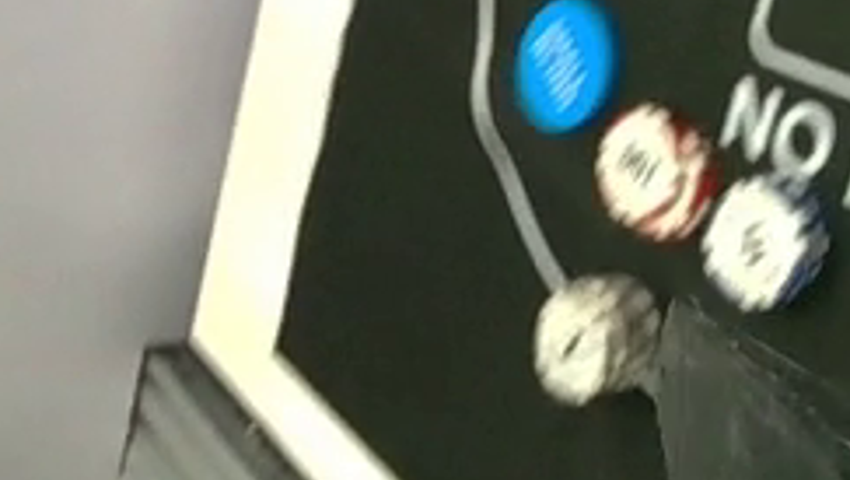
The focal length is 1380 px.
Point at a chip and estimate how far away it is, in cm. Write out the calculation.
Location: (767, 240)
Edges: (718, 287), (810, 195)
Size in pixels = √((810 - 718)² + (287 - 195)²) = 130 px
Actual size ≈ 4.2 cm
Depth = focal length · actual size / size in pixels = 1380 · 4.2 / 130 = 44.6 cm
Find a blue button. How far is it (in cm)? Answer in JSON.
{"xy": [564, 68], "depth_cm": 52.9}
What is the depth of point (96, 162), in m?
0.799
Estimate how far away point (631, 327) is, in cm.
48.5
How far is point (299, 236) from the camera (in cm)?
71.0
